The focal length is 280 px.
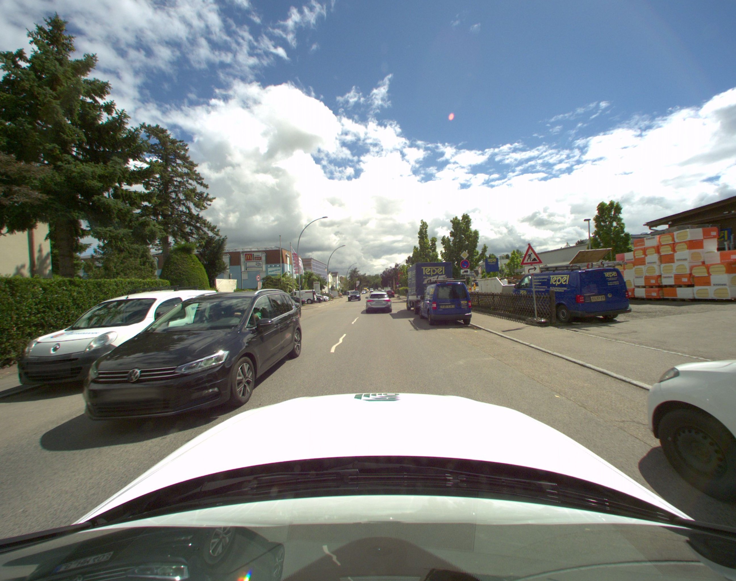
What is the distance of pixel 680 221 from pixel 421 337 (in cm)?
2157

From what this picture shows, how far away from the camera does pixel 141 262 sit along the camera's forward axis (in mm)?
33354

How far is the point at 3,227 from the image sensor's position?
30.6 feet

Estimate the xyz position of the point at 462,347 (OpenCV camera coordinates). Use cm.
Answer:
(228, 149, 704)

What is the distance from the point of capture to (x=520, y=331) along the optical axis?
355 inches

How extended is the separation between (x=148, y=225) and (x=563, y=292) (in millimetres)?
17067

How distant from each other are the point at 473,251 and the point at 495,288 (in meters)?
14.3

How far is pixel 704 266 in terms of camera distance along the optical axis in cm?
1165

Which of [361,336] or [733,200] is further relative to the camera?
[733,200]

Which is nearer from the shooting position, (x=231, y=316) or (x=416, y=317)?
(x=231, y=316)

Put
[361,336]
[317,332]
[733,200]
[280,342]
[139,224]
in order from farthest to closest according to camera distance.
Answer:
1. [733,200]
2. [139,224]
3. [317,332]
4. [361,336]
5. [280,342]

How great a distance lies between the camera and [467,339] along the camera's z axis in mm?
8177

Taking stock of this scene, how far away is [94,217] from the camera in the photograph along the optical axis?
10444mm

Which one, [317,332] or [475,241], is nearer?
[317,332]

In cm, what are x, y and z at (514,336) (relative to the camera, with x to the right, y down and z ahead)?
(423, 141, 825)

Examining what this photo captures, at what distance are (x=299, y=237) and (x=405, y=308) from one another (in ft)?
51.4

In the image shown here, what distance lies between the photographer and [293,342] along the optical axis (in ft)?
20.8

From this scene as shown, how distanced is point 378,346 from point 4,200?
35.3 feet

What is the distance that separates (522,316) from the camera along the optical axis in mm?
11657

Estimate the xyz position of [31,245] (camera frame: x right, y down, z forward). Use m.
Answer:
(-17.83, -2.22, 14.36)

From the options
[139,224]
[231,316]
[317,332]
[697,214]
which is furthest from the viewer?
[697,214]

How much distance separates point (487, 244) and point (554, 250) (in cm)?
4593

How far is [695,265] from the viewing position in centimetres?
1199
